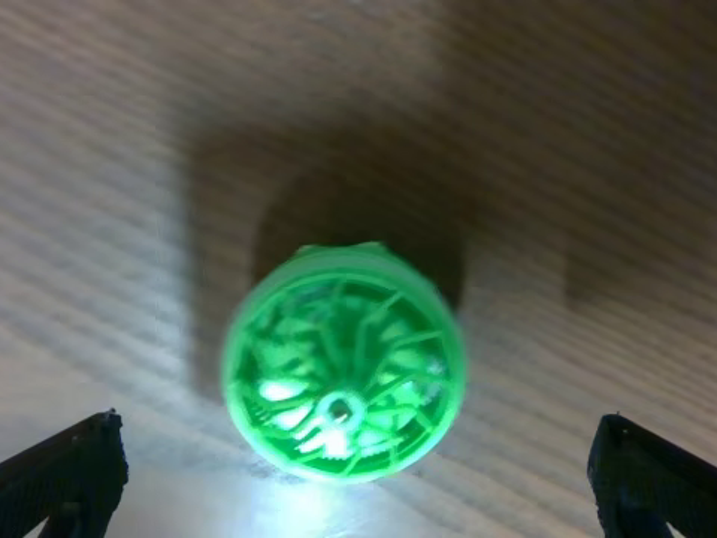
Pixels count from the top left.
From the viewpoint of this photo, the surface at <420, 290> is 9.8 cm away.
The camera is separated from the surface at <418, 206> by 11.7 cm.
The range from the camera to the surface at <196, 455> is 13.4 cm.
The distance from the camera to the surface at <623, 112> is 11.1 cm.
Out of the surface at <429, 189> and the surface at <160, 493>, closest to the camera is the surface at <429, 189>.
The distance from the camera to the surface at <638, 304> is 12.3 cm.
